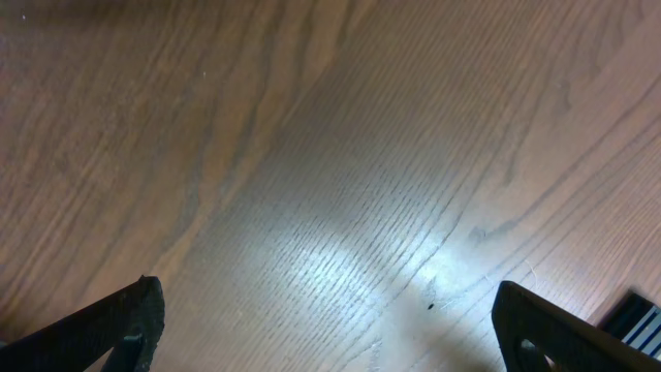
Check if pixel (x=196, y=284) is closer to camera than pixel (x=447, y=321). Return a boolean.
Answer: True
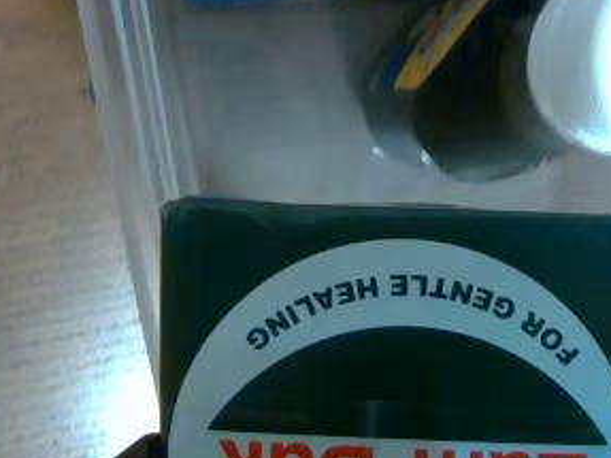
Check if pixel (x=282, y=207) is closer to camera than pixel (x=518, y=116). Return a boolean.
Answer: True
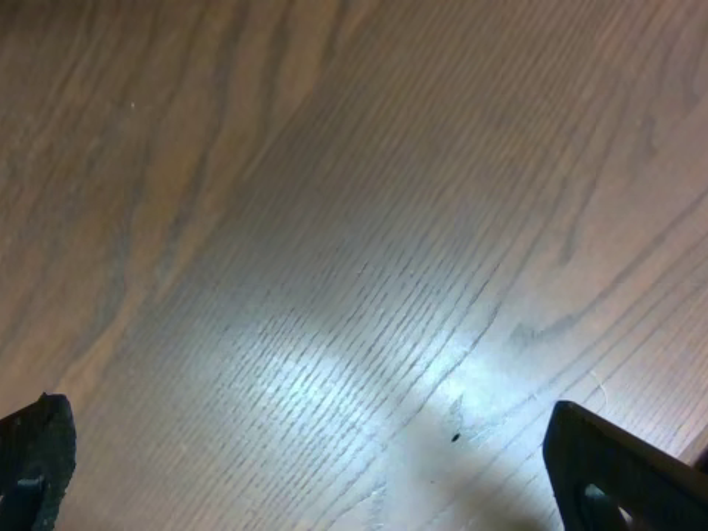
Check if pixel (x=199, y=155) is closer to camera than pixel (x=698, y=65). Return a boolean.
Answer: True
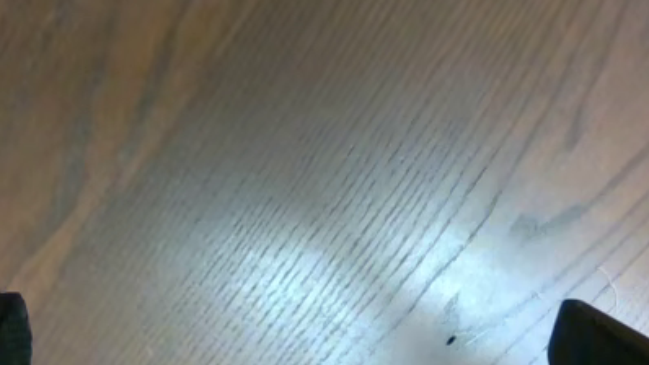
Check if pixel (x=4, y=140) is closer to camera than pixel (x=403, y=253). Return a boolean.
Answer: True
